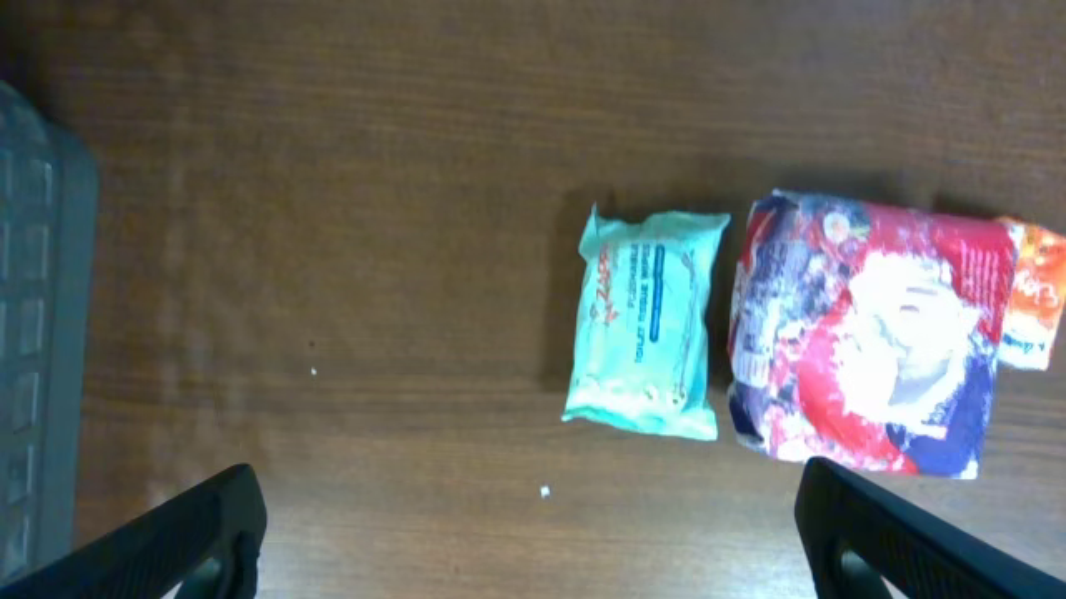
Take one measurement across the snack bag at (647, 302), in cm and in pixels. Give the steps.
Actual size ≈ 11.8 cm
Endpoints: (639, 431), (653, 215)
Apparent size = √((653 − 639)² + (431 − 215)²) = 216 px
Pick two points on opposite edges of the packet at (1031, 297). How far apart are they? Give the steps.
Actual size ≈ 7.8 cm
Endpoints: (1030, 368), (1034, 225)
Apparent size = √((1034 − 1030)² + (368 − 225)²) = 143 px
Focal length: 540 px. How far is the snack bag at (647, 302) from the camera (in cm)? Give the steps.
Distance = focal length × actual size ÷ apparent size = 540 × 11.8 ÷ 216 = 29.5 cm
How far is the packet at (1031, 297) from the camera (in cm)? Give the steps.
Distance = focal length × actual size ÷ apparent size = 540 × 7.8 ÷ 143 = 29.5 cm
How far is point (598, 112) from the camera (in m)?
0.317
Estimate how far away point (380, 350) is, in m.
0.318
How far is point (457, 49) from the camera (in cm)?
31.5
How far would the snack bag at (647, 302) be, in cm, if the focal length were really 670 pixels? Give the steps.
Distance = focal length × actual size ÷ apparent size = 670 × 11.8 ÷ 216 = 36.6 cm
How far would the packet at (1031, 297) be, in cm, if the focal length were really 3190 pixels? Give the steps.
Distance = focal length × actual size ÷ apparent size = 3190 × 7.8 ÷ 143 = 174.0 cm
